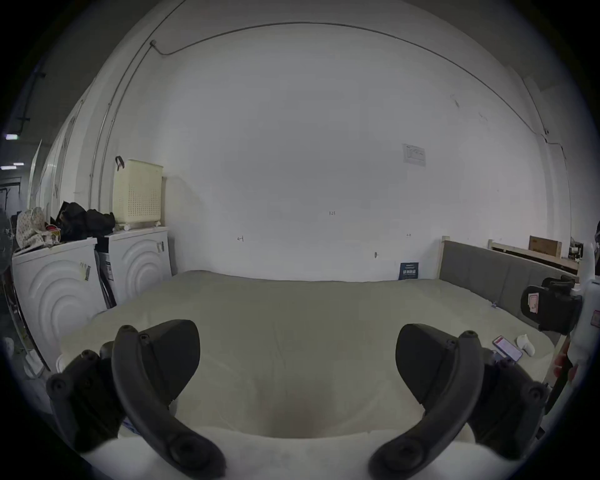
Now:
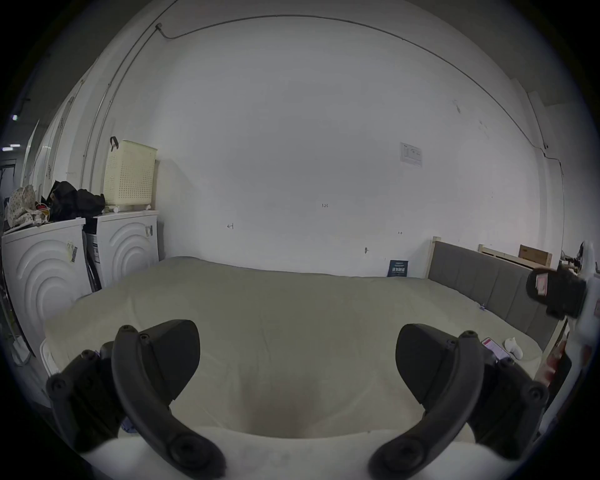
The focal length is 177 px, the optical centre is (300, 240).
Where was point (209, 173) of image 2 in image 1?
[216, 188]
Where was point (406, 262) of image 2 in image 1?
[416, 264]
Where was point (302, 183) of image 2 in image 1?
[308, 192]
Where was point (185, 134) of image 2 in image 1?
[190, 150]
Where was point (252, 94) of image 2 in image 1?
[252, 107]
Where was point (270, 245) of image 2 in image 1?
[280, 256]
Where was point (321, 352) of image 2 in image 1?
[334, 360]
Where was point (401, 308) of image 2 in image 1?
[413, 311]
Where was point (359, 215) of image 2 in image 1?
[367, 220]
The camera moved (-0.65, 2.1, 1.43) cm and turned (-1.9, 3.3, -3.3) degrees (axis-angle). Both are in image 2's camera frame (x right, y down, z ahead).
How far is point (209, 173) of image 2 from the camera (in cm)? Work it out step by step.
In image 1: (216, 188)
Lens distortion: too large to triangulate
Estimated depth ≈ 112.0 cm
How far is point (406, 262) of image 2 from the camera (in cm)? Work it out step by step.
In image 1: (416, 264)
Lens distortion: too large to triangulate
Estimated depth ≈ 124.8 cm
